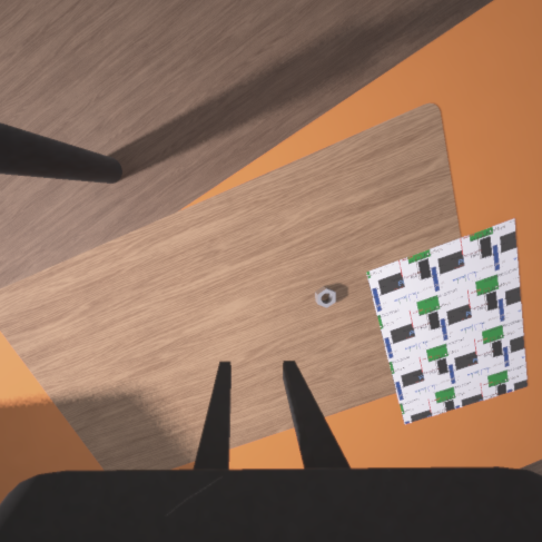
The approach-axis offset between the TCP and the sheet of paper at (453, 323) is 272 millimeters.
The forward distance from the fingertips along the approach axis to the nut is 262 millimeters.
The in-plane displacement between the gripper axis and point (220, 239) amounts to 32 millimeters left and 28 millimeters up.
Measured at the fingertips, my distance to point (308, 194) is 294 millimeters.
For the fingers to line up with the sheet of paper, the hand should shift 325 millimeters right.
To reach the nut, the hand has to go right.
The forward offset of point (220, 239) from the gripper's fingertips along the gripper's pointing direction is 264 millimeters.
